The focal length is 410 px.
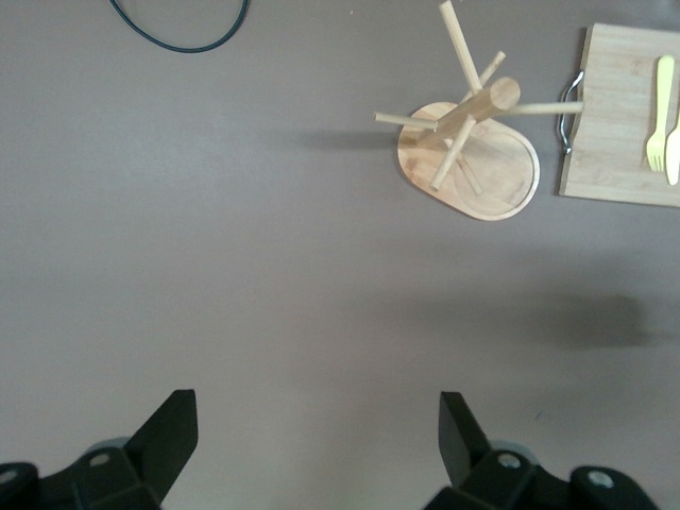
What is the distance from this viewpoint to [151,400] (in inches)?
25.44

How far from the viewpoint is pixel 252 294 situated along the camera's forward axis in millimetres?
627

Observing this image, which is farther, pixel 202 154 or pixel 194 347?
pixel 194 347

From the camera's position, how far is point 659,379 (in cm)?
67.4

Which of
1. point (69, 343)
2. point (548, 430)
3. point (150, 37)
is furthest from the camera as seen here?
point (548, 430)

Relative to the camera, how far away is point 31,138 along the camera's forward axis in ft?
1.91

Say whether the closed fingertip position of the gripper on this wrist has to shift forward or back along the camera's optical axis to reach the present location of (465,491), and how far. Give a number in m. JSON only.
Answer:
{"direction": "back", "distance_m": 0.074}

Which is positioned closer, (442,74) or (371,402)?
(442,74)

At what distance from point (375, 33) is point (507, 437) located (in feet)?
2.17

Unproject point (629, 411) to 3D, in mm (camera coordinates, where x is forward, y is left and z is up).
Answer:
(681, -477, -254)

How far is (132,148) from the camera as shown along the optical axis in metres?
0.59

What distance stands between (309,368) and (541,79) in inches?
21.80

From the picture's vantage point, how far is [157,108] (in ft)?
1.91

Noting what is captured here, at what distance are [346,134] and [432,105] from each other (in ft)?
0.42

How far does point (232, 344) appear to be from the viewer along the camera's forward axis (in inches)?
25.10

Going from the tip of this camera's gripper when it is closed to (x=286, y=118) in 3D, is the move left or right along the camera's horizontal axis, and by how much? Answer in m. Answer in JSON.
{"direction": "left", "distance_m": 0.071}

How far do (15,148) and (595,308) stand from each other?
2.963ft

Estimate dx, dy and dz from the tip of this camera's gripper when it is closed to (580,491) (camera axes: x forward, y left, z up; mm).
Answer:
(-71, -65, 9)

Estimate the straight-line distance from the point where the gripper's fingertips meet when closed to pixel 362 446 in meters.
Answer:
0.56

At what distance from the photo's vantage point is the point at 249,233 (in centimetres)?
61.3

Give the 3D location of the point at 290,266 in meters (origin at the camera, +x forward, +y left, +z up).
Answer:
(0.622, 0.079, -0.010)

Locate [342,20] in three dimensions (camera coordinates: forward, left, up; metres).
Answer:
(0.572, 0.001, 0.334)

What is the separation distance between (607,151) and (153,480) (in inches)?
27.07

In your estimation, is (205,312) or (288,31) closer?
(288,31)

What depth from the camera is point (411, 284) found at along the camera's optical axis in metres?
0.63

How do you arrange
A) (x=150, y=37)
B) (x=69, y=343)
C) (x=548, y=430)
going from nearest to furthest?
1. (x=150, y=37)
2. (x=69, y=343)
3. (x=548, y=430)

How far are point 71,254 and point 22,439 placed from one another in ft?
1.03
